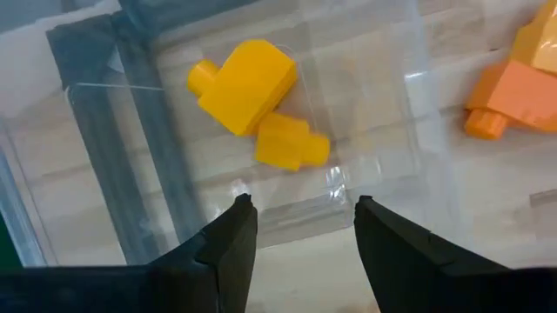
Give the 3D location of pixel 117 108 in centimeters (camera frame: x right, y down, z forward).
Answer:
(-15.4, -4.8, 26.5)

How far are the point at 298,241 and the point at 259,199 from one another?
0.181ft

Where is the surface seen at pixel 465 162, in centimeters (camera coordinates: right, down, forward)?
(16.6, 0.3, 25.2)

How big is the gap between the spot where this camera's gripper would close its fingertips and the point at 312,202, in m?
0.160

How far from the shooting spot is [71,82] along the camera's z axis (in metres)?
0.248

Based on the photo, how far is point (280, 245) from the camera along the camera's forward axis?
275 mm

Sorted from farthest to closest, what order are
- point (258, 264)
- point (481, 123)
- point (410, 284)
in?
point (258, 264) → point (481, 123) → point (410, 284)

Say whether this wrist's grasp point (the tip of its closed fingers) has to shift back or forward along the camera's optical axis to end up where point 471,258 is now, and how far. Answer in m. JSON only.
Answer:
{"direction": "back", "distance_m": 0.048}

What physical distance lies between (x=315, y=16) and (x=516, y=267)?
0.295 metres

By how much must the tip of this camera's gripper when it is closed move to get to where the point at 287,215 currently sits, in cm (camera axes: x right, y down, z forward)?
(-0.4, 3.5, 16.1)

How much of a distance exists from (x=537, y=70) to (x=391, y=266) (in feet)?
0.754

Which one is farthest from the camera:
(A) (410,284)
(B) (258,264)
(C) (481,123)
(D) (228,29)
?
(B) (258,264)

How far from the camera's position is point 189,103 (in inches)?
10.34

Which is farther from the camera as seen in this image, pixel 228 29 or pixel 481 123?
pixel 228 29

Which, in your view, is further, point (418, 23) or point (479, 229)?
point (479, 229)

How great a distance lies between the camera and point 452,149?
0.823 ft

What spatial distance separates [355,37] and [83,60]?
0.781 ft

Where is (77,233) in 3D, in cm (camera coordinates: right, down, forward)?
(-20.9, 7.6, 28.7)

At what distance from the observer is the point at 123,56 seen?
24.9 cm

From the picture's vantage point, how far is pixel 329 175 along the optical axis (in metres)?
0.262

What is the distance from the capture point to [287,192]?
0.267 meters

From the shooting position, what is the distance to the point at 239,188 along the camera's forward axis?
270 mm

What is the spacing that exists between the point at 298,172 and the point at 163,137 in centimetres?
13.3

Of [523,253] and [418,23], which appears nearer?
[418,23]

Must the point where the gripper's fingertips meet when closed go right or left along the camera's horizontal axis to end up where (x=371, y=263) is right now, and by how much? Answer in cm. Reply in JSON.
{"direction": "right", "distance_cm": 1.9}

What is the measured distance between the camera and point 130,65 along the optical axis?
252mm

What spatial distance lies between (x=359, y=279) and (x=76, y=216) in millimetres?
292
